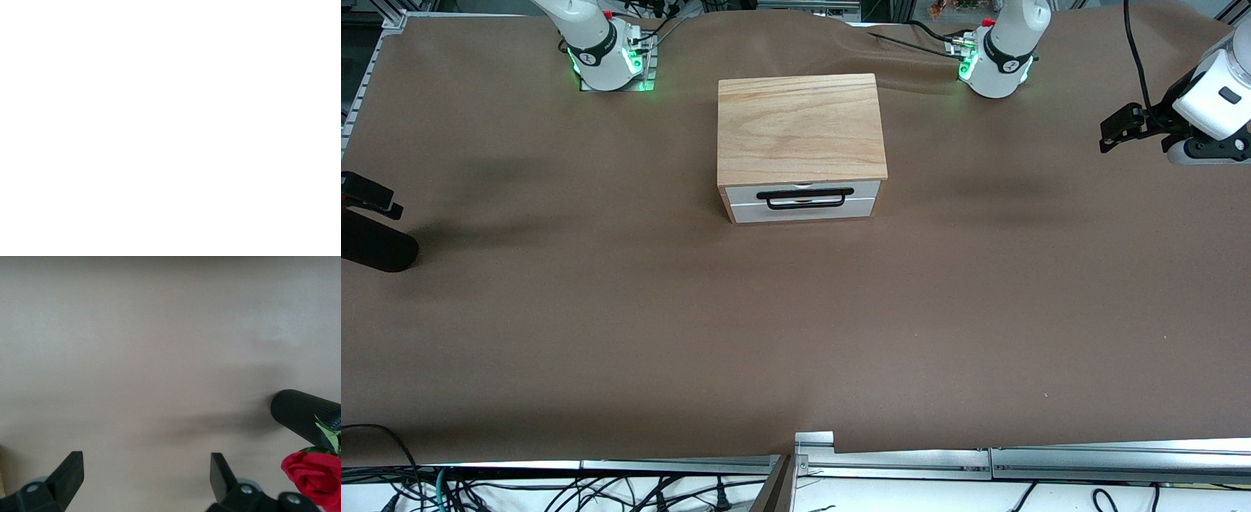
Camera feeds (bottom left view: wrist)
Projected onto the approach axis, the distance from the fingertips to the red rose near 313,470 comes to 56 mm.
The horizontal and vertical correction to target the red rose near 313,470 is 170 mm right and 45 mm down.
